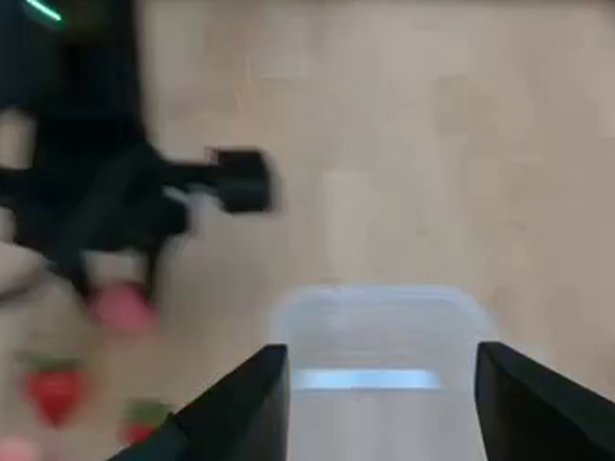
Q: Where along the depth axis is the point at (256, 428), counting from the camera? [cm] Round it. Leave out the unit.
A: 7
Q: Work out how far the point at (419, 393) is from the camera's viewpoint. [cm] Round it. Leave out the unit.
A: 35
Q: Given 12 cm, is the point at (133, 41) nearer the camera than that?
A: No
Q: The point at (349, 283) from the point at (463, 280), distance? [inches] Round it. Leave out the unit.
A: 3
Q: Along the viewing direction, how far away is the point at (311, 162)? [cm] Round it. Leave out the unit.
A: 44
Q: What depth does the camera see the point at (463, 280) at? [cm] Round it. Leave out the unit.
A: 39
